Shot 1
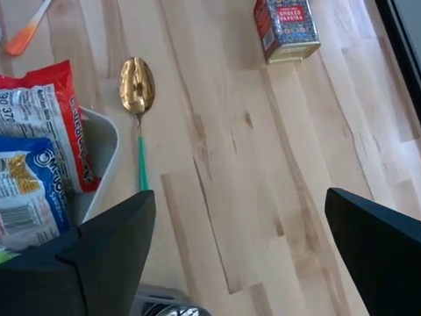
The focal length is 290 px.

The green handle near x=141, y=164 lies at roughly 0.338 meters from the camera.
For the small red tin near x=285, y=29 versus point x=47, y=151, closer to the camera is point x=47, y=151.
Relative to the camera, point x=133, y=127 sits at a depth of 0.344 meters.
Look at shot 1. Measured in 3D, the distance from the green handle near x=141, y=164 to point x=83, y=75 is 0.127 meters.
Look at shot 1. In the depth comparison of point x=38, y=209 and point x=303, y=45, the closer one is point x=38, y=209.
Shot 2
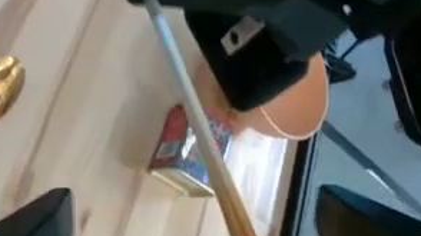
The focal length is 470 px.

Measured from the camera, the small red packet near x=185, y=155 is 0.464 meters away.
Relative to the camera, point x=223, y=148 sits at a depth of 0.507 meters.
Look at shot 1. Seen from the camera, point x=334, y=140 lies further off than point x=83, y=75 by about 0.053 meters.
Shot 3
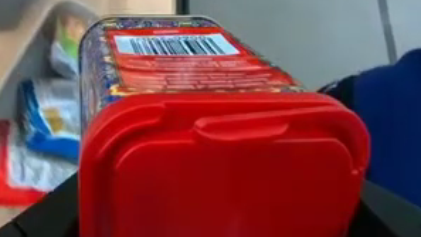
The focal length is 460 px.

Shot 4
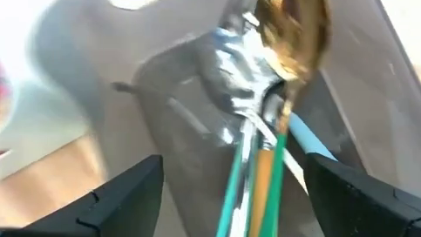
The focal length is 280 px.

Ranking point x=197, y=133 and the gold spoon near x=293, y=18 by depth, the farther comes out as point x=197, y=133.
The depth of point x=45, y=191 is 0.218 meters.
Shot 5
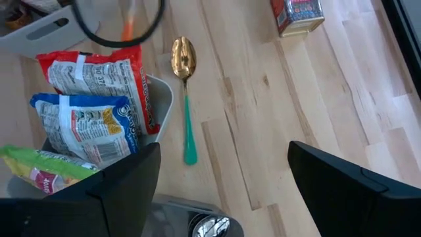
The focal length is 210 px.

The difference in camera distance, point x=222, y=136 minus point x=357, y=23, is -0.055 meters.
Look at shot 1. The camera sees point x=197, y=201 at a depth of 0.344 meters.
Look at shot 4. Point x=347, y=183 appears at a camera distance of 0.083 meters.
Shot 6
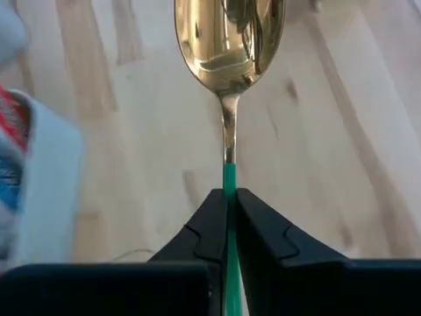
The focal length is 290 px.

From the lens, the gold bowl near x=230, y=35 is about 0.103 meters away.
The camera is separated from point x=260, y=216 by 0.082 meters.
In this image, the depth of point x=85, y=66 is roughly 0.304 meters.
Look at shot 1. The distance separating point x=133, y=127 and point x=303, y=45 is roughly 0.237 meters.
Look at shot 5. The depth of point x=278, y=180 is 0.348 meters.
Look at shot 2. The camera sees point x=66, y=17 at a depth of 0.445 meters.
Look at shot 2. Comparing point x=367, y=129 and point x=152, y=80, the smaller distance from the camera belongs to point x=152, y=80.
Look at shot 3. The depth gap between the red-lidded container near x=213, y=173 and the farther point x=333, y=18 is 2.079 meters.
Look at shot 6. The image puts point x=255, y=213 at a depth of 0.086 meters.
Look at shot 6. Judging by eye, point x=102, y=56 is 0.304 meters from the camera.
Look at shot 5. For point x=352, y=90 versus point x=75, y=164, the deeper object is point x=352, y=90.
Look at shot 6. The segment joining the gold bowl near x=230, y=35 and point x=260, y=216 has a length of 0.065 meters.
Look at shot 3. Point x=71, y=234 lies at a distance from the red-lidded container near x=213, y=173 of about 0.024 meters.
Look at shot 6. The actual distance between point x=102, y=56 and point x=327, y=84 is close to 0.234 meters.
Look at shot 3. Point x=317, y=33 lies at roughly 2.061 meters from the camera.
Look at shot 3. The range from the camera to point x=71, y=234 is 0.070 meters.
